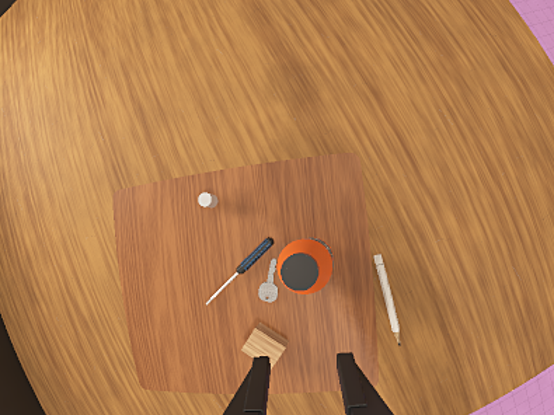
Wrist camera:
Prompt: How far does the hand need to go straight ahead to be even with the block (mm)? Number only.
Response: 205

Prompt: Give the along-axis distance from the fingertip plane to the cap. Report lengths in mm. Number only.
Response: 253

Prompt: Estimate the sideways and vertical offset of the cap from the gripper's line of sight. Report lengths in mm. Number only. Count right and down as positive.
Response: [-107, -53]

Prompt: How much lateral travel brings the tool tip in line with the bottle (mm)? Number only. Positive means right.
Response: +4

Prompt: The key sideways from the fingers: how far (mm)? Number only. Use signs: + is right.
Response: -34

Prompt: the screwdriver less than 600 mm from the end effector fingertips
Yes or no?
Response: Yes.

